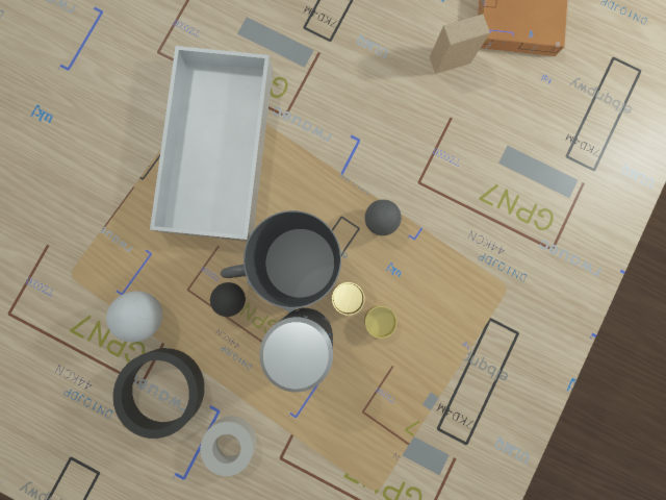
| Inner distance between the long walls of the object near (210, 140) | 0.103 m |
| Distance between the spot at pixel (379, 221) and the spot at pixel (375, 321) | 0.121 m |
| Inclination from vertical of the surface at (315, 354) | 90° |
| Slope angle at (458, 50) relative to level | 90° |
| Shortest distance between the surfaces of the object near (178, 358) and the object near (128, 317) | 0.015 m |
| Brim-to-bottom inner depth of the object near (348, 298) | 0.014 m |
